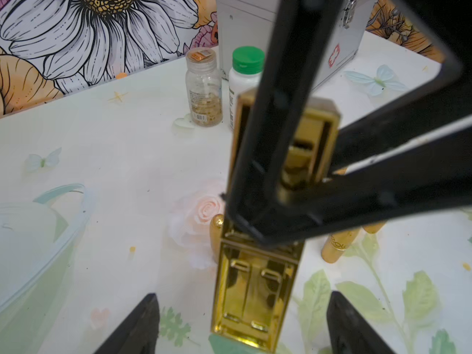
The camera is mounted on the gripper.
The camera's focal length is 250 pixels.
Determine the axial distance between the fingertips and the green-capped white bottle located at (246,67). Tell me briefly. That'd be 254mm.
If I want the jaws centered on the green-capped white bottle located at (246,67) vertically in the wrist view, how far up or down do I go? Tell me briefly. Should be 56mm up.
